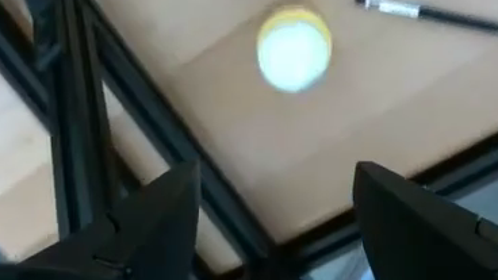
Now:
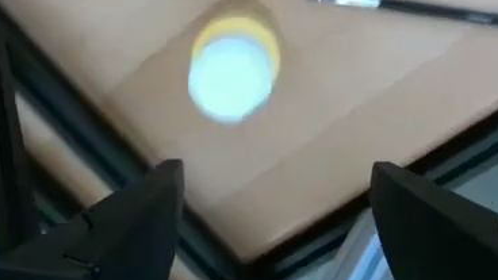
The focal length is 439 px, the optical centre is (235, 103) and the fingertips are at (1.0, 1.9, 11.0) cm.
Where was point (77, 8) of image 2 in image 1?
out of view
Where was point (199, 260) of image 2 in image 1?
[238, 235]
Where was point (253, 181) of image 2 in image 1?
[291, 167]
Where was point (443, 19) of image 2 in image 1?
[475, 30]
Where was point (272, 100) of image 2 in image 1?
[316, 94]
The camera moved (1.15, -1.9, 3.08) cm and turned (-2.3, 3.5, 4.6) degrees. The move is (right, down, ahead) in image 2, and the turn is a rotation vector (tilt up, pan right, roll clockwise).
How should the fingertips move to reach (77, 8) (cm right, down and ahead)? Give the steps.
Same point in image 1: out of view, so can't triangulate
Depth by eye ~ 23.3 cm
Right of the camera = (x - centre x) * depth / focal length = (77 - 235) * 23.3 / 439 = -8.4 cm
Down from the camera = (y - centre y) * depth / focal length = (8 - 103) * 23.3 / 439 = -5.0 cm
From the fingertips = (right, down, depth) - fingertips = (-8.4, -5.0, 23.3) - (1.0, 1.9, 11.0) = (-9.4, -6.9, 12.3) cm
Between the fingers? no
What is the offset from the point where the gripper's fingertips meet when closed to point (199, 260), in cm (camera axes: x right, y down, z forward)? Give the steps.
Same point in image 1: (238, 235)
Lens distortion: small
Without the rotation = (238, 235) rotated by (2.3, -3.5, -4.6) degrees = (221, 217)
Parallax in y = 217 - 260 = -43 px
Pixels from centre = 217 - 103 = 114 px
Depth = (focal length * move down - pixels from centre * move ahead) / parallax = (439 * (-1.9) - 114 * 3.08) / (-43) = (-834.1 - 351.12) / (-43) = -1185.22 / (-43) = 27.6 cm
Right of the camera = (x - centre x) * depth / focal length = (199 - 235) * 27.6 / 439 = -2.3 cm
Down from the camera = (y - centre y) * depth / focal length = (260 - 103) * 27.6 / 439 = 9.9 cm
From the fingertips = (right, down, depth) - fingertips = (-2.3, 9.9, 27.6) - (1.0, 1.9, 11.0) = (-3.3, 8.0, 16.6) cm
Between the fingers? no
